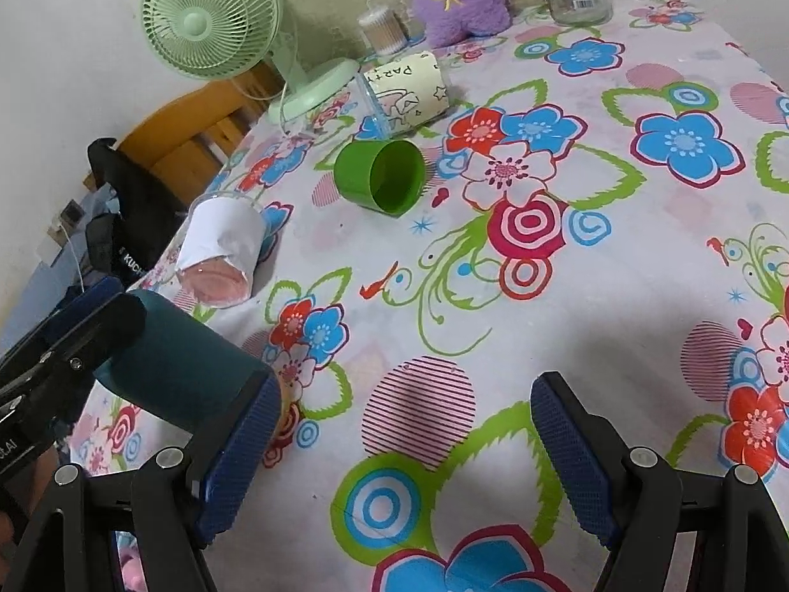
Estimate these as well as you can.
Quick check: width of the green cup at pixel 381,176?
6.6cm
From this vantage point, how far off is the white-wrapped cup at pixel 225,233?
28.0cm
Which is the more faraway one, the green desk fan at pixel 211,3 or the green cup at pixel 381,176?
the green desk fan
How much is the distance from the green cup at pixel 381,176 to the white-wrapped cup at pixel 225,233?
12.8cm
